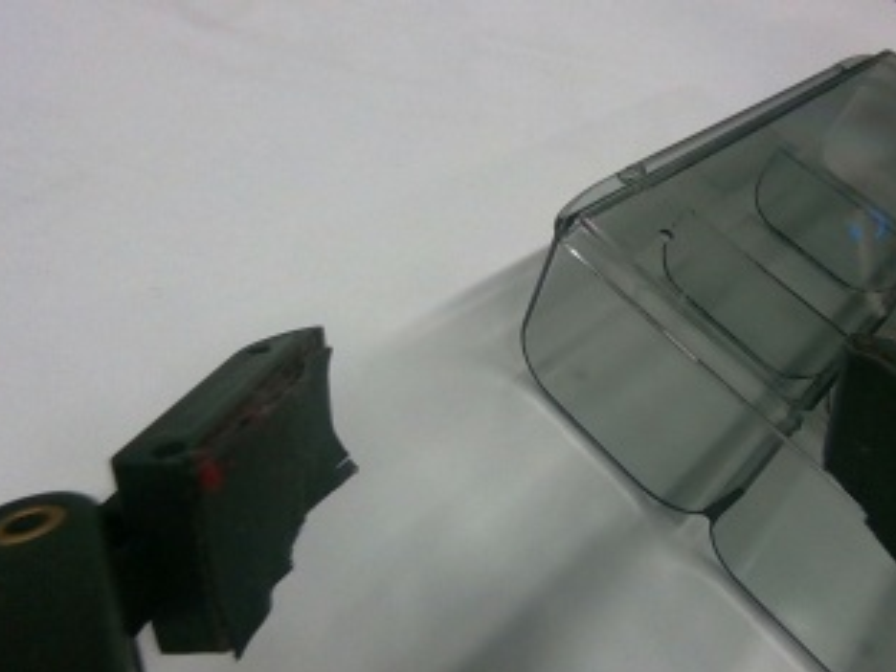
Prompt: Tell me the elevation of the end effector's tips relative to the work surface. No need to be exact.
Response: 4 cm

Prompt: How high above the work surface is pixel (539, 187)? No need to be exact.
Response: 0 cm

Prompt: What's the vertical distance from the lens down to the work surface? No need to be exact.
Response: 13 cm

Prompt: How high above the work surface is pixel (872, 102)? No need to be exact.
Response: 3 cm

